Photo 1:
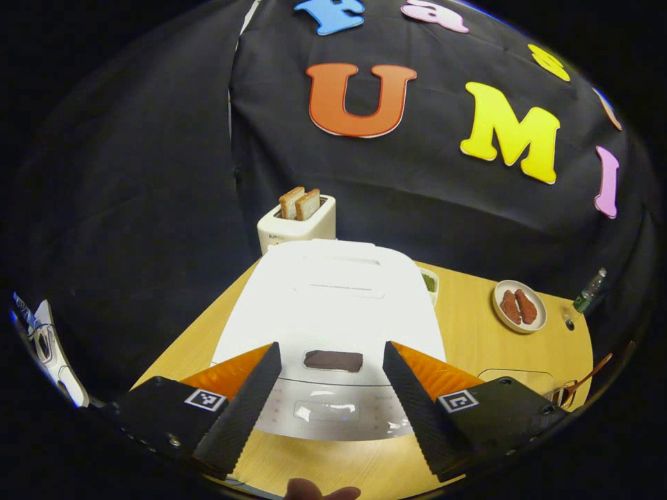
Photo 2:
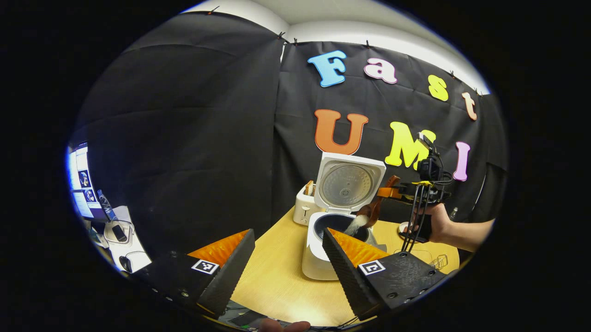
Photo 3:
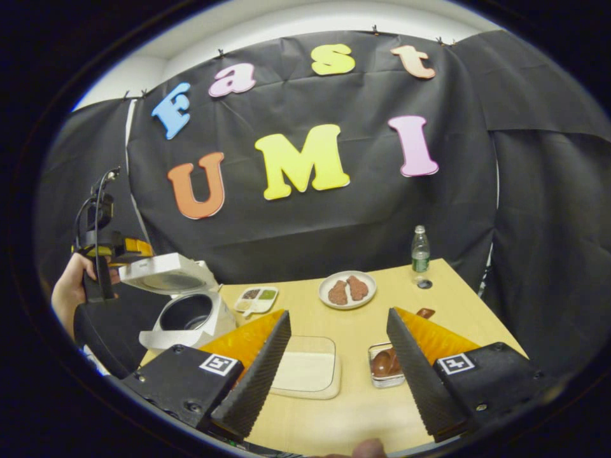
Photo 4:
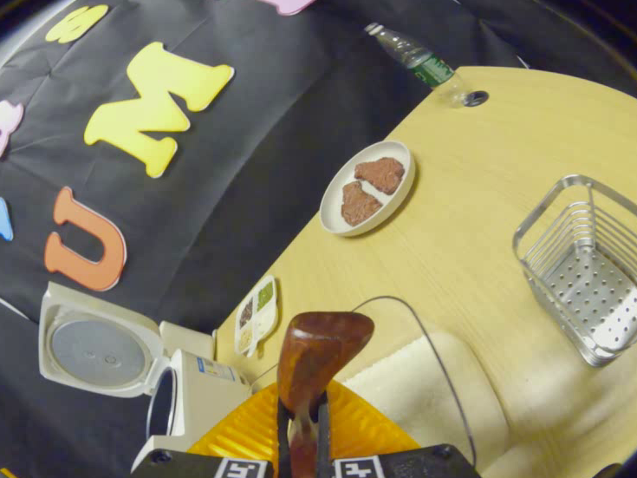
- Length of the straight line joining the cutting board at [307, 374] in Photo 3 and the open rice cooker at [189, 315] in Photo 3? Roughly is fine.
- I'd say 17 inches.
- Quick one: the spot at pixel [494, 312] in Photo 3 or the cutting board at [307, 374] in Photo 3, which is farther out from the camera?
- That would be the spot at pixel [494, 312] in Photo 3.
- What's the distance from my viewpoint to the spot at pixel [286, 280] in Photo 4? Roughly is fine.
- I'd estimate 21 inches.
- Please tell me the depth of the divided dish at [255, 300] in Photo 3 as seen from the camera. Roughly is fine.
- Looks like 27 inches.
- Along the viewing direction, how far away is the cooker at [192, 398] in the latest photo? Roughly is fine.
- Looks like 10 inches.
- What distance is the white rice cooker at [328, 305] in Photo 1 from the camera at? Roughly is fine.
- Depth: 9 inches.
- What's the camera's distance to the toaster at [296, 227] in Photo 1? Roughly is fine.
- Around 17 inches.
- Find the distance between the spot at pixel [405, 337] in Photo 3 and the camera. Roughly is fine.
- Approximately 4 inches.
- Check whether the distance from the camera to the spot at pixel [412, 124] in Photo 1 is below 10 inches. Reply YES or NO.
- NO.
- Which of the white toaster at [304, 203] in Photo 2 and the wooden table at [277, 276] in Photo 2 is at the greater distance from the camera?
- That's the white toaster.
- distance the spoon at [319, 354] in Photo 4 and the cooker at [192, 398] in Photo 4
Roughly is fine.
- Just about 11 inches.
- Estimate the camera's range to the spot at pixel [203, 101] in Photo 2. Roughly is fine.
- Estimated at 19 inches.
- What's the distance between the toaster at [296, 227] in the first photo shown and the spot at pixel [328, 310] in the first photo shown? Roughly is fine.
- Around 9 inches, point to point.
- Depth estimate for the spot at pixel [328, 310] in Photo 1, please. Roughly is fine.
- Maybe 9 inches.
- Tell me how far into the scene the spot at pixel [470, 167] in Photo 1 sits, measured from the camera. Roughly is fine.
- 19 inches, roughly.
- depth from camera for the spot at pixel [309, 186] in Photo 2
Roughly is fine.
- Estimated at 26 inches.
